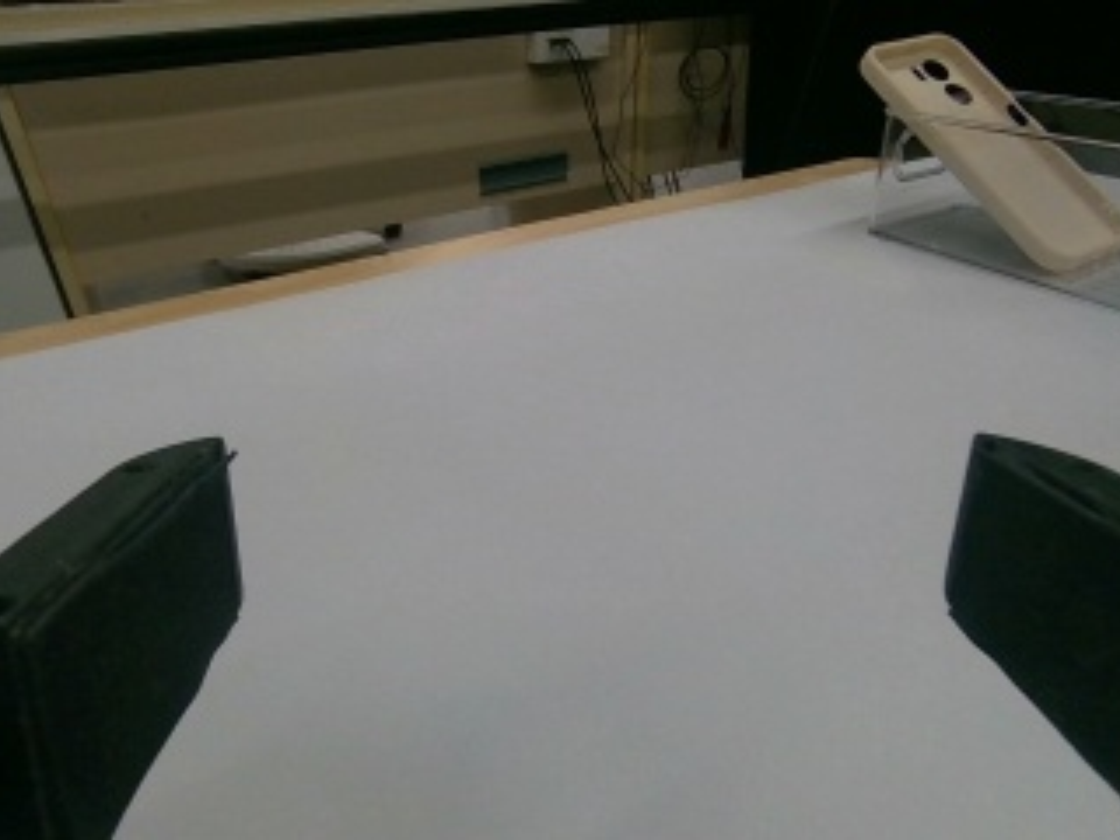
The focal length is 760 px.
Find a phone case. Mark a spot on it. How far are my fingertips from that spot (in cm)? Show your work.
Where the fingertips would meet: pixel (573, 470), depth: about 11.4 cm
Phone case: pixel (925, 78), depth: about 45.9 cm
Ahead = object depth - fingertip depth = 45.9 - 11.4 = 34.5 cm
Right of the fingertips: about 24.4 cm
Down from the fingertips: about -21.6 cm
Distance = sqrt(ahead^2 + right^2 + down^2) = sqrt(34.5^2 + 24.4^2 + (-21.6)^2) = 47.5 cm
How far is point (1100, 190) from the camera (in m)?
0.41
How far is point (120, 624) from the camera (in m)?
0.07
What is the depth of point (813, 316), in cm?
37.0
